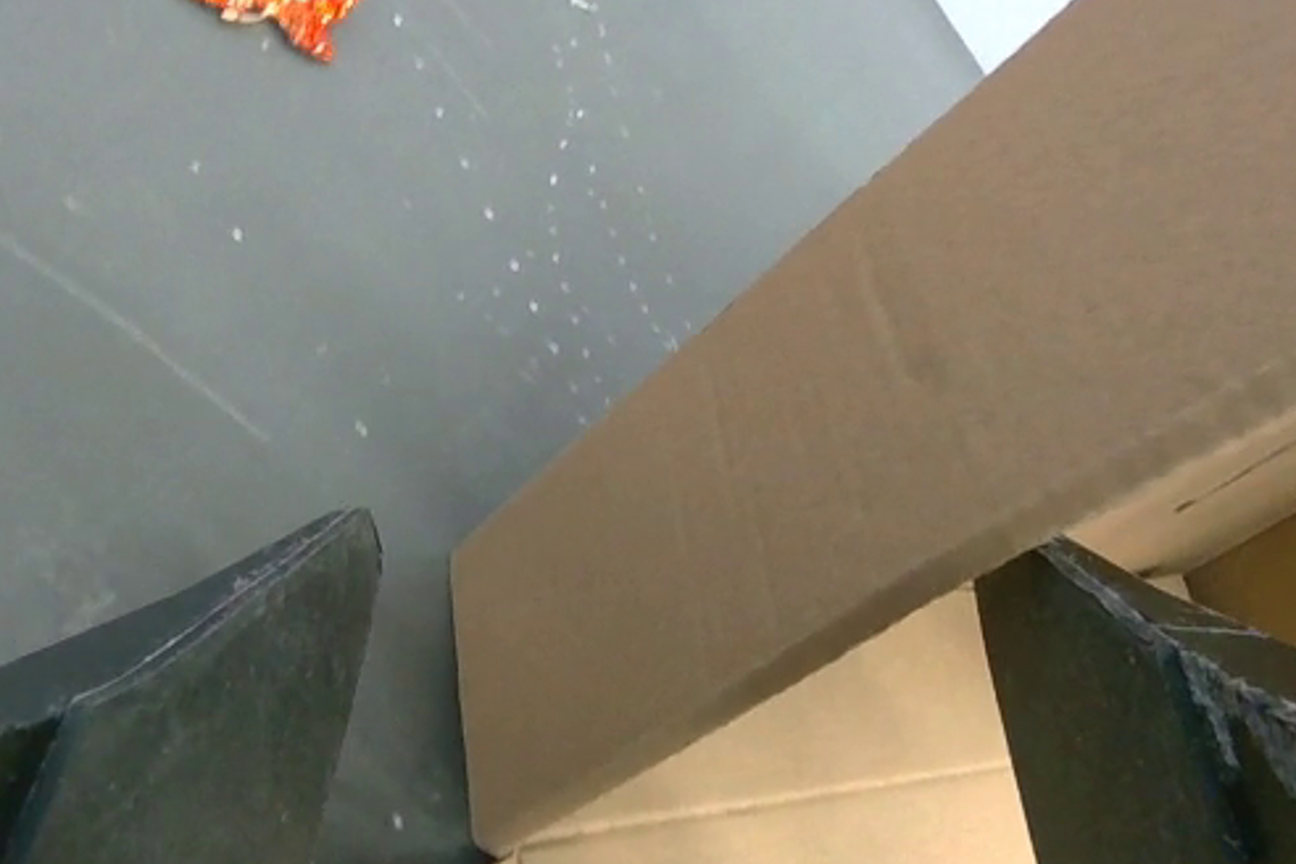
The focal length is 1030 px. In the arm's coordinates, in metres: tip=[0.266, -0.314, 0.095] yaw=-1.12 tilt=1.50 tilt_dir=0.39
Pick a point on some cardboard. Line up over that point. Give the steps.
Cardboard: pixel (1160, 259)
Going straight down, the gripper lands at: (389, 679)
Error right in the image ≈ 0.007 m
Error up in the image ≈ 0.008 m
Image right, in the arm's axes = (cos(yaw), sin(yaw)) = (cos(-1.12), sin(-1.12)) = (0.436, -0.900)
Image up, in the arm's axes = (-sin(yaw), cos(yaw)) = (0.900, 0.436)
Move = error right · image right + error up · image up = 0.007 · (0.436, -0.900) + 0.008 · (0.900, 0.436) = (0.010, -0.003) m
Goal = tip + move = (0.266, -0.314) + (0.010, -0.003) = (0.276, -0.317) m
Length of the move = √(0.010² + (-0.003)²) = 0.010 m
Lined up to begin with (within 0.02 m)? 0.010 < 0.02, so yes
